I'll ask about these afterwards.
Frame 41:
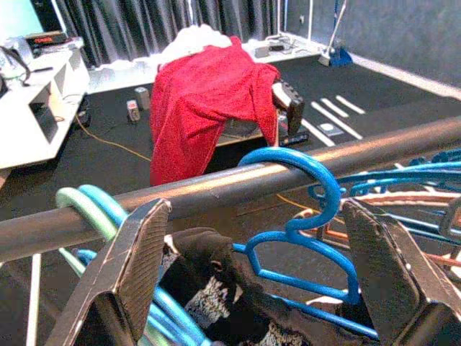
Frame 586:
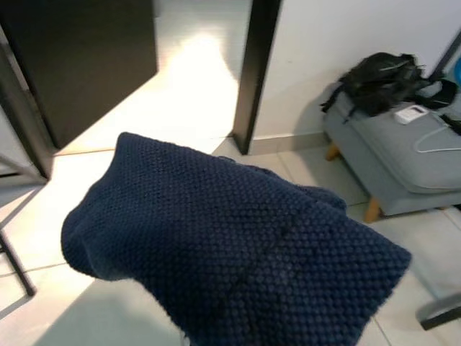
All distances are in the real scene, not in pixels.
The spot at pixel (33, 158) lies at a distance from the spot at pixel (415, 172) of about 124.0 cm.
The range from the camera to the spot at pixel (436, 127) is 93.8 cm.
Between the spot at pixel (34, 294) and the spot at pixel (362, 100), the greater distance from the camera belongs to the spot at pixel (362, 100).
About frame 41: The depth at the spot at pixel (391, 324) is 7.9 cm.
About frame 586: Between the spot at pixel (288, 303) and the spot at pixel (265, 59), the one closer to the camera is the spot at pixel (288, 303).
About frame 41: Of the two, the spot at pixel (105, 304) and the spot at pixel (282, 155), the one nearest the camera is the spot at pixel (105, 304).
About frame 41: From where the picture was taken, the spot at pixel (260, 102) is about 108.4 cm away.
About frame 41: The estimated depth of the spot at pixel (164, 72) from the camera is 138.5 cm.
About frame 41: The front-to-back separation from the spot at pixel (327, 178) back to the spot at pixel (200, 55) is 123.7 cm.
